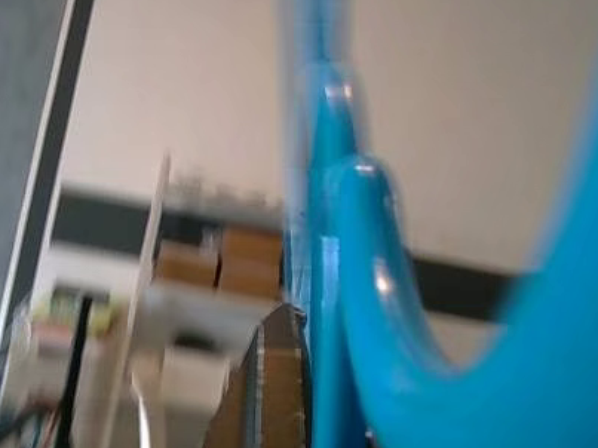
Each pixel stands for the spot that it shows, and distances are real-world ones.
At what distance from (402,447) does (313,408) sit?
1.7 cm

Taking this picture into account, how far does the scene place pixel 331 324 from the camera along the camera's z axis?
65 millimetres

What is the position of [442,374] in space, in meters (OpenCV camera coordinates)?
(0.013, 0.014, 0.056)

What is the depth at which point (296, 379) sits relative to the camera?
7.7 cm

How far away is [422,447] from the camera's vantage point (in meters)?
0.06

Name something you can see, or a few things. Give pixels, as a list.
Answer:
- blue hanger [508, 364]

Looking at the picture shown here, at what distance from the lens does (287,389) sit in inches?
2.96

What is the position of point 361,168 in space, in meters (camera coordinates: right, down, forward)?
(0.007, -0.006, 0.067)

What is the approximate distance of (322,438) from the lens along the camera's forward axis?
67 mm

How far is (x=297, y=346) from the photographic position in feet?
0.27

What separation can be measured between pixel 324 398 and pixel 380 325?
1.2 centimetres

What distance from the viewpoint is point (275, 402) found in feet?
0.24

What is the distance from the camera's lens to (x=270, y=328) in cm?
8.5

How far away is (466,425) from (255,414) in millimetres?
28
